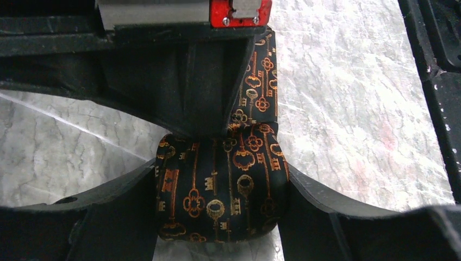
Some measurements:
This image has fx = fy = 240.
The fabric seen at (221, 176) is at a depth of 10.9cm.
